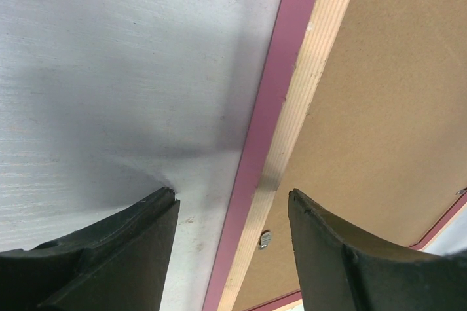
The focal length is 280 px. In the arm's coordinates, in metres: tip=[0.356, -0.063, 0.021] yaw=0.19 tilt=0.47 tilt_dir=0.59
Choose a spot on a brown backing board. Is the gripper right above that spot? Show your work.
Brown backing board: at (412, 120)
Spot straight below the gripper: (221, 177)
Error right in the image ≈ 0.145 m
Error up in the image ≈ 0.002 m
Image right, in the arm's axes = (cos(yaw), sin(yaw)) = (cos(0.19), sin(0.19)) = (0.982, 0.189)
Image up, in the arm's axes = (-sin(yaw), cos(yaw)) = (-0.189, 0.982)
Move = error right × image right + error up × image up = 0.145 × (0.982, 0.189) + 0.002 × (-0.189, 0.982) = (0.142, 0.029) m
Goal = tip + move = (0.356, -0.063) + (0.142, 0.029) = (0.498, -0.034) m
Distance to move = √(0.142² + 0.029²) = 0.145 m
Lined up (within 0.02 m)? 0.145 ≥ 0.02, so no
